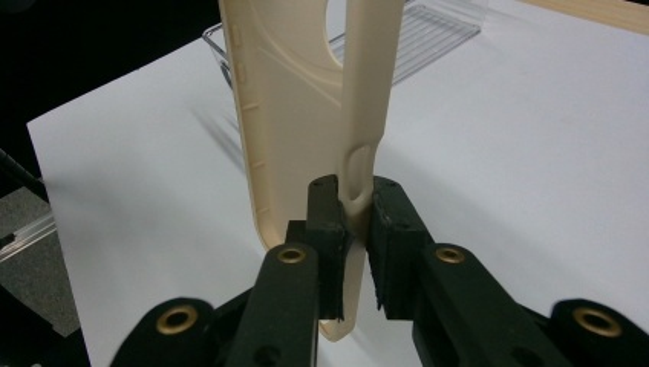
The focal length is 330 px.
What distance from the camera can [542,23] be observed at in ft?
1.090

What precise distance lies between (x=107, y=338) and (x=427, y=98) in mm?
292

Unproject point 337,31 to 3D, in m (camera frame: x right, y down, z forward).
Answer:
(0.016, -0.175, 0.383)

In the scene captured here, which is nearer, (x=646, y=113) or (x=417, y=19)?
(x=646, y=113)

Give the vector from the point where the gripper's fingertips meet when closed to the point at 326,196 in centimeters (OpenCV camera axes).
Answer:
(-0.8, -0.3, -2.2)

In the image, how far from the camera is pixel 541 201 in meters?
0.213

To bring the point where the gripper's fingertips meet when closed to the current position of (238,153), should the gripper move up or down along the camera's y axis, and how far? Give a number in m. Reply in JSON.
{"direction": "up", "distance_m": 0.031}

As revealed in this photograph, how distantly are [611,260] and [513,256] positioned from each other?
5.0cm

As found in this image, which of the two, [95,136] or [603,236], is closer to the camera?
[603,236]

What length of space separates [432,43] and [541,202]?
0.663 ft

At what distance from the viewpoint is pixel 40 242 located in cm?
113.7

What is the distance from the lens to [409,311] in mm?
79

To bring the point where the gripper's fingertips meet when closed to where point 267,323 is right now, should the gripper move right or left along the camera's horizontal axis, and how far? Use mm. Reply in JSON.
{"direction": "left", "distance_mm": 18}

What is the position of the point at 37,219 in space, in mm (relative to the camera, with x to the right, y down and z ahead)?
(-1055, 135, 1217)

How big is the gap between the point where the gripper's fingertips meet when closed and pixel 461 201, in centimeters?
13.8

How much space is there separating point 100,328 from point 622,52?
45.4cm

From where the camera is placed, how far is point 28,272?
106.3 cm

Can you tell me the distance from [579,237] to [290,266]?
0.669 feet

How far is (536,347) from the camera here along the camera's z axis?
1.84 inches

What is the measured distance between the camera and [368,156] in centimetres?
8.1

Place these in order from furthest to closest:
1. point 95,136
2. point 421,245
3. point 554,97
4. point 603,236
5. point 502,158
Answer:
point 95,136 > point 554,97 > point 502,158 > point 603,236 > point 421,245

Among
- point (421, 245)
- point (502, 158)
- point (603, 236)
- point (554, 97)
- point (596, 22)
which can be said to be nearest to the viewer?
point (421, 245)

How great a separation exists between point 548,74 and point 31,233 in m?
1.552

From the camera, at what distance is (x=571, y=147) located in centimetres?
23.5

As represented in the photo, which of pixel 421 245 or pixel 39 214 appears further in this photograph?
pixel 39 214

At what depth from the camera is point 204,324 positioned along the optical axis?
0.056 m

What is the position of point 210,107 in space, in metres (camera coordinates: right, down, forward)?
(-0.112, -0.074, 0.328)
